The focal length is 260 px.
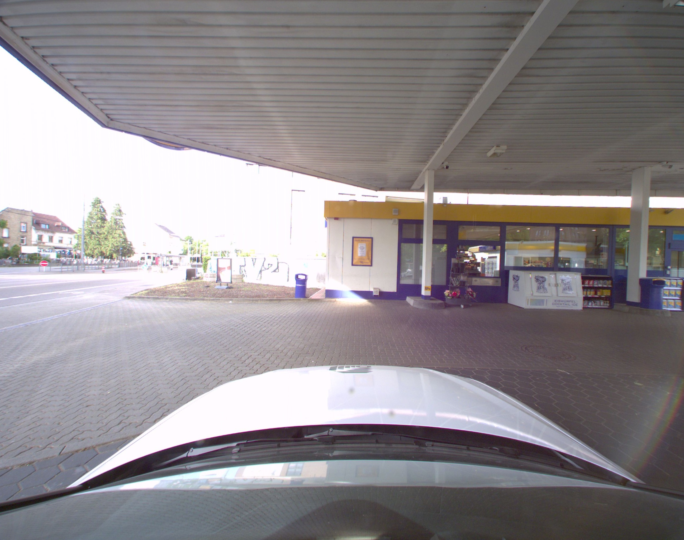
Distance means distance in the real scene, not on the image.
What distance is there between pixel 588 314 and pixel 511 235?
19.7ft

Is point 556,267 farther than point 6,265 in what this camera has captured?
No

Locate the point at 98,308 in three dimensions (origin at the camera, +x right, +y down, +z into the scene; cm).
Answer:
(-876, 140, 901)

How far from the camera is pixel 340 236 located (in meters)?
9.37

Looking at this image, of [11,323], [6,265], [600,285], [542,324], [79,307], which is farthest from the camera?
[6,265]

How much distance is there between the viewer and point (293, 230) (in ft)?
131

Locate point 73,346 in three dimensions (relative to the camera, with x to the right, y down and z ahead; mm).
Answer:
(-5302, 1489, 4966)

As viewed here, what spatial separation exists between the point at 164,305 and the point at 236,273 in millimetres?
10131

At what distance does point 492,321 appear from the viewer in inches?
258

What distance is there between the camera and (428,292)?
8.36 meters

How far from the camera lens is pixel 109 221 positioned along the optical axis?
6276cm

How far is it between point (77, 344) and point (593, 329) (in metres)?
11.1

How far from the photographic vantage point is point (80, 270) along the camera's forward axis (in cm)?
3121

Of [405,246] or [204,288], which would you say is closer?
[405,246]

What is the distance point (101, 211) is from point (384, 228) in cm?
8507

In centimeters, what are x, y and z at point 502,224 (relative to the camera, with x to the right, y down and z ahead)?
(560, -155, 918)

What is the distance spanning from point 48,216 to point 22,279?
76539mm

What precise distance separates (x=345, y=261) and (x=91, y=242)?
79860mm

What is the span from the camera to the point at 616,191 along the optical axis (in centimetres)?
1052

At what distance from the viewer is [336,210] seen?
9.29m

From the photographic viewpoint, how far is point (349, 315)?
23.1ft

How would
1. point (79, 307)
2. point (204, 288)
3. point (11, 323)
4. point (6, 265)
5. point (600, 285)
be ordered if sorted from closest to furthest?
point (11, 323) → point (600, 285) → point (79, 307) → point (204, 288) → point (6, 265)
